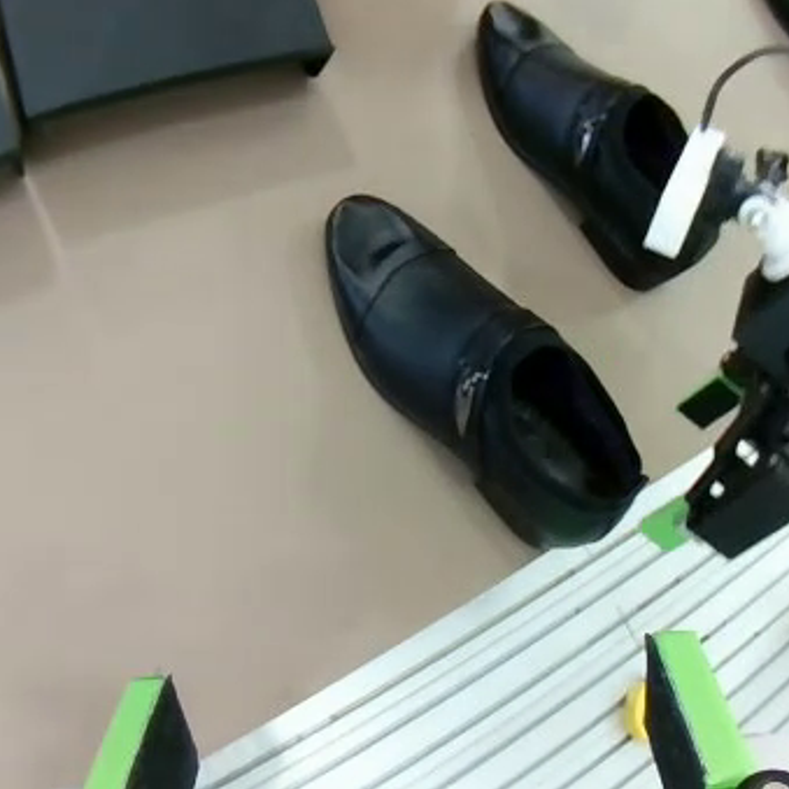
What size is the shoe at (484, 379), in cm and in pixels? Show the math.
Real span ≈ 26.6 cm
Opposite edges: (329, 221), (619, 517)
Span in pixels = √((619 - 329)² + (517 - 221)²) = 414 px
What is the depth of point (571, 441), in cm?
51.7
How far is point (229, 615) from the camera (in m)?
0.485
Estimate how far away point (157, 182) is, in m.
0.542
